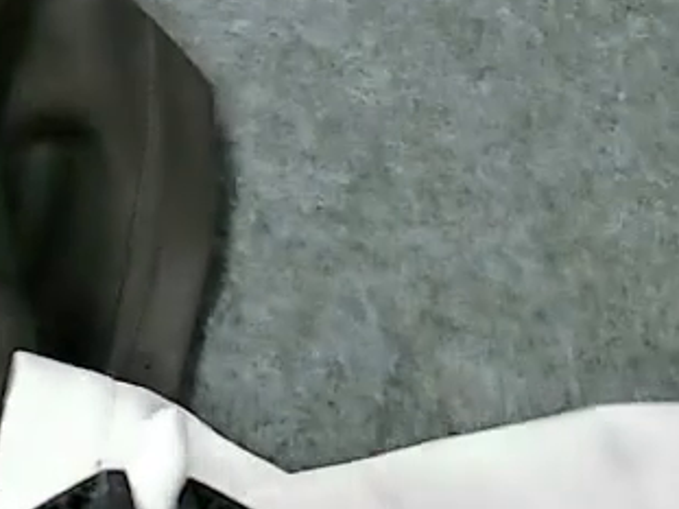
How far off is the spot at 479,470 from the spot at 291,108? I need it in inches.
4

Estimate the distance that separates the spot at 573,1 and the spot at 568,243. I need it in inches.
3

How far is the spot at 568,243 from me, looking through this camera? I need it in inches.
9

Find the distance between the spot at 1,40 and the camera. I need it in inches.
8

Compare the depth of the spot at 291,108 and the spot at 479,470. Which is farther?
spot at 291,108

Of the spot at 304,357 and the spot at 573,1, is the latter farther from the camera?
yes

